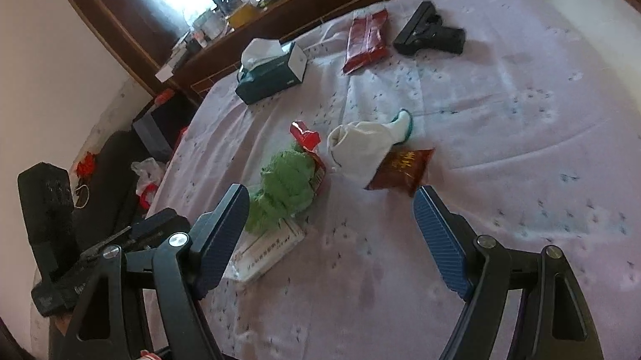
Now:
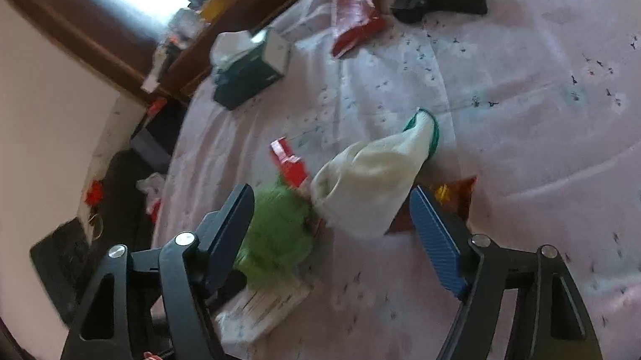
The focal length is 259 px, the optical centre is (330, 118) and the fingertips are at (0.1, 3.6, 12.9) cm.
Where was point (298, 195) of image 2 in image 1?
[309, 158]
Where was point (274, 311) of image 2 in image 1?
[271, 254]
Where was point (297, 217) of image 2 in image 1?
[306, 173]
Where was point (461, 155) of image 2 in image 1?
[427, 142]
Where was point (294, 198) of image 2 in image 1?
[307, 159]
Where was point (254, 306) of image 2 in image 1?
[254, 250]
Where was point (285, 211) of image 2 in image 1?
[299, 165]
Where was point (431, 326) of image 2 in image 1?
[398, 259]
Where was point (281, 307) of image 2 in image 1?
[277, 250]
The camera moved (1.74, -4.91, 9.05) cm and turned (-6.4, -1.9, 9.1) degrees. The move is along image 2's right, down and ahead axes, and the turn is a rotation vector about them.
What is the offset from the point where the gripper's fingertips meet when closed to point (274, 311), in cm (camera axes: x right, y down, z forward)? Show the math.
In image 1: (271, 254)
Lens distortion: too large to triangulate
Estimated depth ~ 18.7 cm
Right of the camera ~ -5.2 cm
Down from the camera ~ 18.1 cm
Offset = (right, down, depth) - fingertips = (-5.2, 18.1, 18.7) - (0.1, 3.6, 12.9) = (-5.3, 14.5, 5.8) cm
Between the fingers? no
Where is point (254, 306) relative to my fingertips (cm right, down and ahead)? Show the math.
In image 1: (254, 250)
Lens distortion: too large to triangulate
Estimated depth ~ 20.2 cm
Right of the camera ~ -7.7 cm
Down from the camera ~ 19.2 cm
Offset = (right, down, depth) - fingertips = (-7.7, 19.2, 20.2) - (0.1, 3.6, 12.9) = (-7.8, 15.6, 7.3) cm
Between the fingers? no
